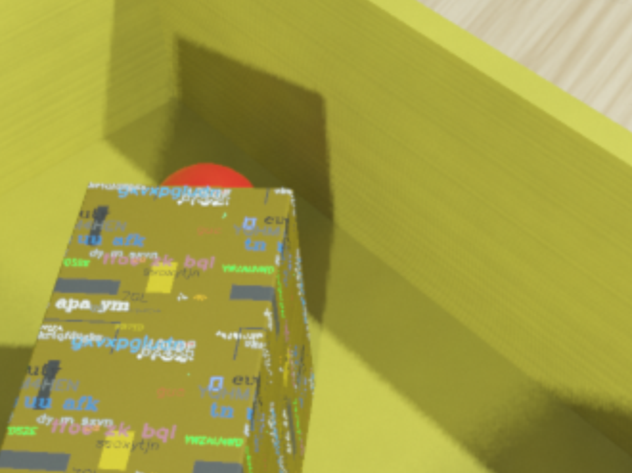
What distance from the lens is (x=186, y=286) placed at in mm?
367

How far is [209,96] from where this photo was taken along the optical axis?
542 millimetres

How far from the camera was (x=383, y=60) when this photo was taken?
42.3cm

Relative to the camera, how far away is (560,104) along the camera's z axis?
14.66 inches

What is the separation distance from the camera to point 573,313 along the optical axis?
412mm

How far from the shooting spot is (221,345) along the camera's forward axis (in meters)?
0.352

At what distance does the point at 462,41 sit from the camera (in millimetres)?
395

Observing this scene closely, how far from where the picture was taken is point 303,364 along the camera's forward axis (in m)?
0.428

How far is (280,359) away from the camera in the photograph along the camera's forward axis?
0.380 m

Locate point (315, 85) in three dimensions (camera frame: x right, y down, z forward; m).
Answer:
(0.000, -0.052, 0.467)
